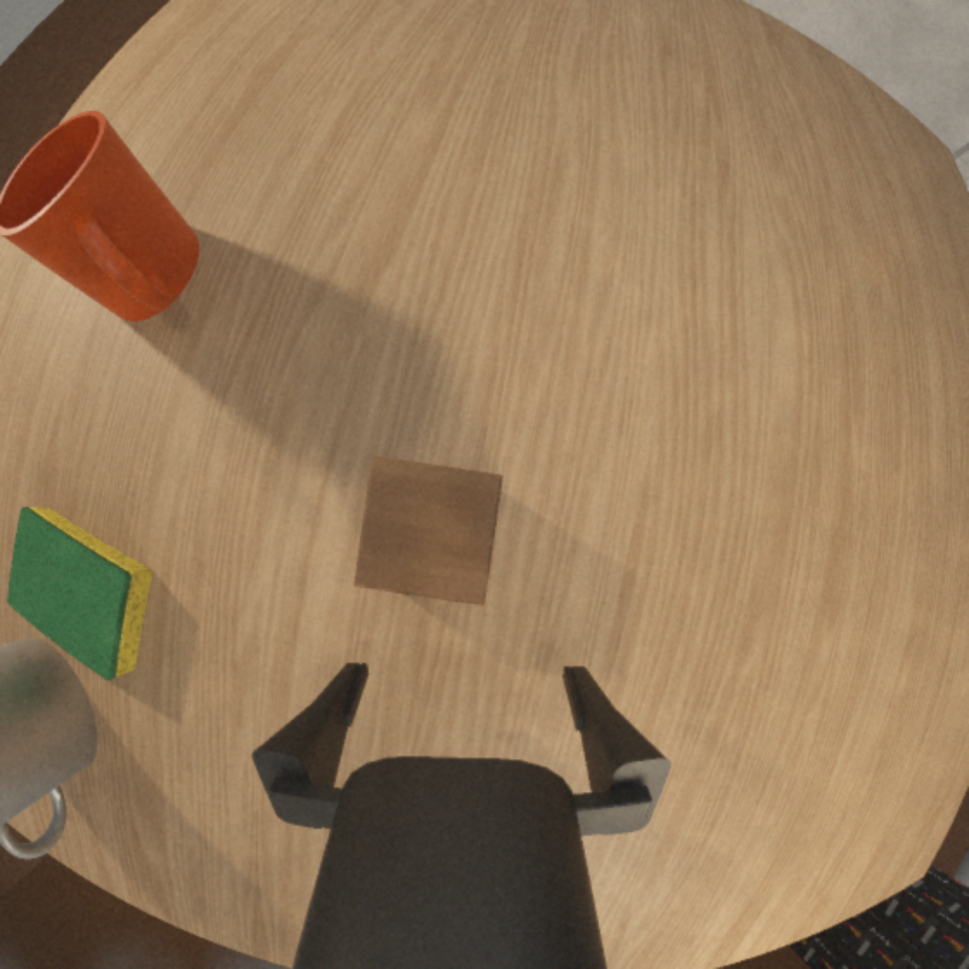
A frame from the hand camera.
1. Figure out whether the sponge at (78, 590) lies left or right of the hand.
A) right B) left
B)
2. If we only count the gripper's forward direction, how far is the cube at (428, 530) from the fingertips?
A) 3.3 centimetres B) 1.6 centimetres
B)
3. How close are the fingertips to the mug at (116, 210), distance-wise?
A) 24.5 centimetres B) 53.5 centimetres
A)
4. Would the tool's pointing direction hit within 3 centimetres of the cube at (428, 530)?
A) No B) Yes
A)
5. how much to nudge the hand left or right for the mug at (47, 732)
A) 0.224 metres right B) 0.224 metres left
B)
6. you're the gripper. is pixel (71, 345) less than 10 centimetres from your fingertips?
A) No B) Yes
A)
